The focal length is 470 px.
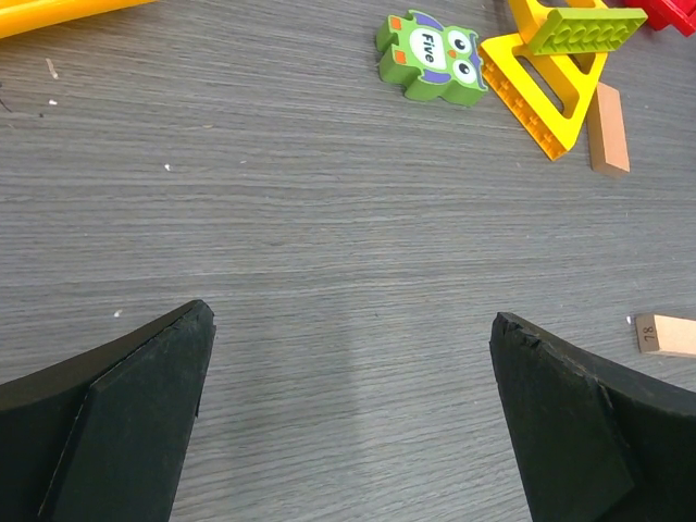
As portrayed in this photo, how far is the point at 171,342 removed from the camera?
118 mm

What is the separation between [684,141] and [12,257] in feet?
1.644

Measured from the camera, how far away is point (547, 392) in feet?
0.339

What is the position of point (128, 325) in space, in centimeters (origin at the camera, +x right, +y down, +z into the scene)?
(-9.3, 2.7, 20.1)

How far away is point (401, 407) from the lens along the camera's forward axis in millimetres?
237

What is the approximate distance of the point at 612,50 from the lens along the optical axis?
36.8 centimetres

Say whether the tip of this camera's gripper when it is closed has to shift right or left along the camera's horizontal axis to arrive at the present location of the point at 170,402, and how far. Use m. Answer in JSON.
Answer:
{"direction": "left", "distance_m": 0.045}

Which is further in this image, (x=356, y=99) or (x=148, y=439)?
(x=356, y=99)

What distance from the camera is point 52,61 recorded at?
0.221 m

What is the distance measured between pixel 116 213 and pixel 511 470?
9.34 inches

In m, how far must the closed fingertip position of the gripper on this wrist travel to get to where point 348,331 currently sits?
0.090

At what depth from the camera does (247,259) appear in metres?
0.229

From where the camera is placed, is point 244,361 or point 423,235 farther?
point 423,235

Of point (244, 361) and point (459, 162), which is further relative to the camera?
point (459, 162)

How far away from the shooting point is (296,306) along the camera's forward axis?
23.1cm

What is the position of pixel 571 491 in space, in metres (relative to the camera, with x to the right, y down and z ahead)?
(0.045, 0.046, 0.092)

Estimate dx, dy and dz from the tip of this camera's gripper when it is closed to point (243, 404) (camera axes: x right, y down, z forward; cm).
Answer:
(-4.7, 4.5, 6.0)

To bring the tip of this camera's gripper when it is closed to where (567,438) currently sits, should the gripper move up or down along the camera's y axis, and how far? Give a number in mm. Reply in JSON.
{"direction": "down", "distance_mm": 18}

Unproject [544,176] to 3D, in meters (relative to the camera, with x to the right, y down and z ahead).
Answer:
(0.138, -0.059, 0.326)

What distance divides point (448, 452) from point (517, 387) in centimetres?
13.3

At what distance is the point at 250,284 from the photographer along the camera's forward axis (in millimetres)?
226

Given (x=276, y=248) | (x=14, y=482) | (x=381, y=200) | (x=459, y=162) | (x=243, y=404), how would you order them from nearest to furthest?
(x=14, y=482) → (x=243, y=404) → (x=276, y=248) → (x=381, y=200) → (x=459, y=162)

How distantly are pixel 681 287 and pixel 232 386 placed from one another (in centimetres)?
33.9

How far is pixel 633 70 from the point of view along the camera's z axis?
0.411m

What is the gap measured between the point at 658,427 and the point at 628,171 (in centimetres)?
33.7

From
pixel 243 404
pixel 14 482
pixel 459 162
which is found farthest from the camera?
pixel 459 162

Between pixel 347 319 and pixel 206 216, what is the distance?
0.281 feet
